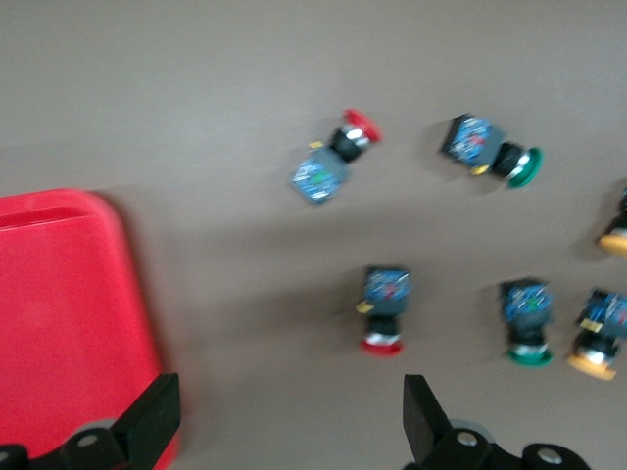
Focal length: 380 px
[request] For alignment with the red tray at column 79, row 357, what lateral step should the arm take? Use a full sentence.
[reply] To line the gripper up with the red tray, it needs to move 20.3 cm left.
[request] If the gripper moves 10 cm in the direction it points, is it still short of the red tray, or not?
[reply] Yes.
